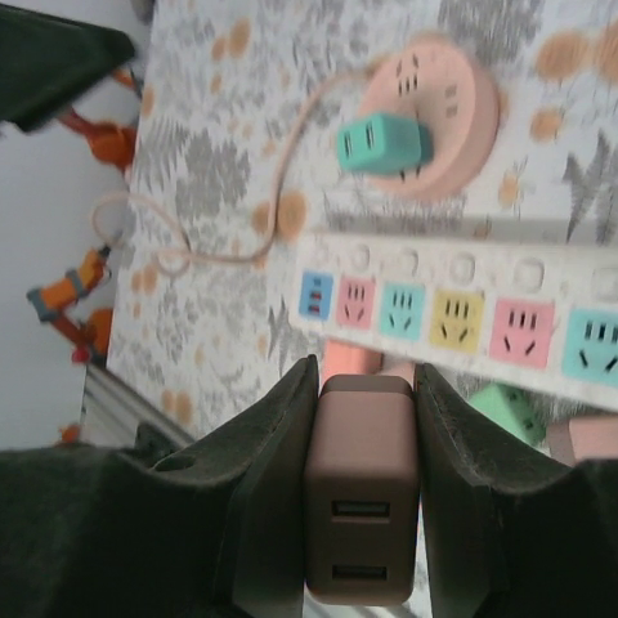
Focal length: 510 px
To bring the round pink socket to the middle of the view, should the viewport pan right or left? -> Right.
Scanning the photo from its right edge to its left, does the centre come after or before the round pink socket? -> After.
